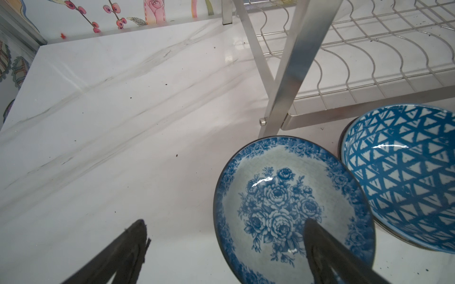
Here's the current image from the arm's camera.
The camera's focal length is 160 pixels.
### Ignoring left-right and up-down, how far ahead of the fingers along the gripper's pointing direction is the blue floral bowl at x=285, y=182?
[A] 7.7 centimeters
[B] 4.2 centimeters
A

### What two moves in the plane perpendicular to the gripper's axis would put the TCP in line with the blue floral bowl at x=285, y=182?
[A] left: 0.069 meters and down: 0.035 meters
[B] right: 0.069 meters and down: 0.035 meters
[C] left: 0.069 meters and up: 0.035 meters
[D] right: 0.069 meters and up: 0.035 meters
B

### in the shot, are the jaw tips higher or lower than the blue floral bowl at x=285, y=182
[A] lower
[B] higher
A

